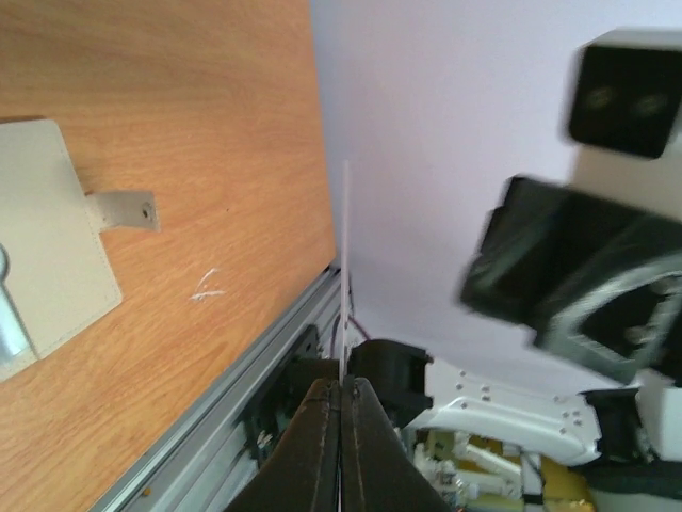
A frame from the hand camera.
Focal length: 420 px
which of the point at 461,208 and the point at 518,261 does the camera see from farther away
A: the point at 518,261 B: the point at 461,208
B
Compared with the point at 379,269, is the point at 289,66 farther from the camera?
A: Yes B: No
B
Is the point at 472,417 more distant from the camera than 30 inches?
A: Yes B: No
B
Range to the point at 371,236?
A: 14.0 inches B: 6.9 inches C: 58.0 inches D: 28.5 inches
D
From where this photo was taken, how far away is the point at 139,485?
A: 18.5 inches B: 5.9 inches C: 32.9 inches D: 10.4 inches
D
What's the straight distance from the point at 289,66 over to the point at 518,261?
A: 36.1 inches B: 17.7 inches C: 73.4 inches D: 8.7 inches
B
